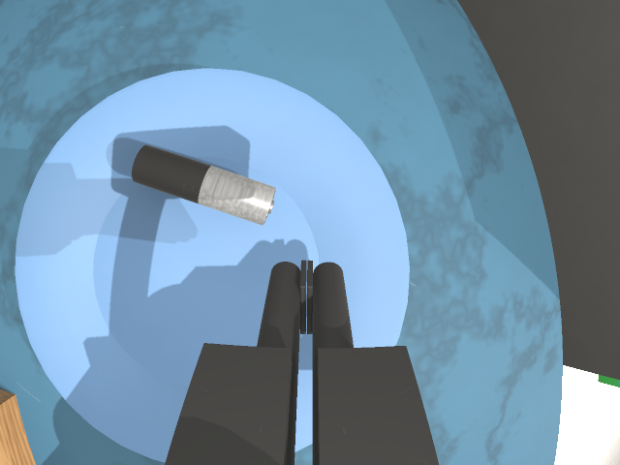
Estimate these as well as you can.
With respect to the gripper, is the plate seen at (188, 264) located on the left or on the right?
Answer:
To line up with the plate seen at (188, 264), the gripper must shift left.
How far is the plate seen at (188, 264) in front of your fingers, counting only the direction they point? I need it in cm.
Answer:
In the gripper's forward direction, the gap from the tips to the plate seen at (188, 264) measures 2.5 centimetres.
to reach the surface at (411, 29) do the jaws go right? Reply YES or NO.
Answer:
YES
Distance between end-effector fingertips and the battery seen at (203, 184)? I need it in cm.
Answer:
The separation between the fingertips and the battery seen at (203, 184) measures 6.0 centimetres.
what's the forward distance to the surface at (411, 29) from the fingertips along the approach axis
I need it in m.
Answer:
The gripper's remaining advance to be level with the surface at (411, 29) is 0.143 metres.
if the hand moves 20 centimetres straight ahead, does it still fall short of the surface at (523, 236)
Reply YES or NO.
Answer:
NO
